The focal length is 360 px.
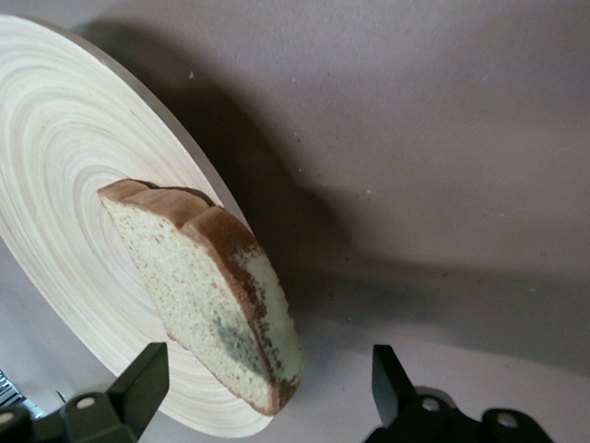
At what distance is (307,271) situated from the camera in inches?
7.64

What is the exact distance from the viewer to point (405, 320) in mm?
174

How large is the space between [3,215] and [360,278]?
304 mm

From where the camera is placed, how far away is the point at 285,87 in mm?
151

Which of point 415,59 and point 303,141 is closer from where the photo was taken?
point 415,59

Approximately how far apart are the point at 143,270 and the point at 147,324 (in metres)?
0.106

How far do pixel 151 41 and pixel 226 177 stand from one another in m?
0.077

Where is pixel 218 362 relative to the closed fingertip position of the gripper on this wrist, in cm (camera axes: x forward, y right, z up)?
(1.6, -2.9, -1.1)

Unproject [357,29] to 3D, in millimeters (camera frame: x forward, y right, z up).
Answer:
(126, 21, 69)

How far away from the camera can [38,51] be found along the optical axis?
16.9 centimetres

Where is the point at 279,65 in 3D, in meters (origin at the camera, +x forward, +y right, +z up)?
(0.148, -0.007, 0.065)

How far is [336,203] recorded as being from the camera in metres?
0.164

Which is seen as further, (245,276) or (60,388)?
(60,388)

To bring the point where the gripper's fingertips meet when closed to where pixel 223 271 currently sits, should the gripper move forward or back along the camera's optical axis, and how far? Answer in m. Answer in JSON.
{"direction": "back", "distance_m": 0.037}

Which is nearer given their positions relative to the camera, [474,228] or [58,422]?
[58,422]

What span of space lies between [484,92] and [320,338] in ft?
0.513

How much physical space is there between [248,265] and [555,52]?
0.116 metres

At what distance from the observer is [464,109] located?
4.72 inches

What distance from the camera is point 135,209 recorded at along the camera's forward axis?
0.170m

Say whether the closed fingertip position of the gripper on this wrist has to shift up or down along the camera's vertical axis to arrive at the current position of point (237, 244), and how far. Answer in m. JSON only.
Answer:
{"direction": "up", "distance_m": 0.052}

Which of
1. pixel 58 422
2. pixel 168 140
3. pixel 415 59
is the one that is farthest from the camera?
pixel 168 140

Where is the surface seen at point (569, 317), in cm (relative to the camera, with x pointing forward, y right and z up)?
(13.3, 10.2, -3.6)

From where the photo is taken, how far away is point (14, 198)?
0.285 metres

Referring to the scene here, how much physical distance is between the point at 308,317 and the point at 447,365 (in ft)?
0.256

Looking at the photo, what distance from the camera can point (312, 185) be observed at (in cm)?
16.6

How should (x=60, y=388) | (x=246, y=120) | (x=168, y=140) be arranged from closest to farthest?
1. (x=168, y=140)
2. (x=246, y=120)
3. (x=60, y=388)

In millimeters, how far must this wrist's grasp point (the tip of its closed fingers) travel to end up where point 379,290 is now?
58
